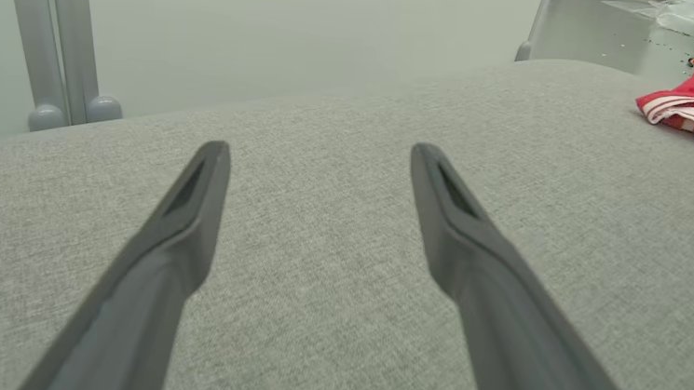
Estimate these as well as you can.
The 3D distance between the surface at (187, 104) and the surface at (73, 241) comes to 48.9 centimetres.
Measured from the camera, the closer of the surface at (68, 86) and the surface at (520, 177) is the surface at (520, 177).
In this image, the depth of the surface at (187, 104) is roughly 62.5 centimetres.
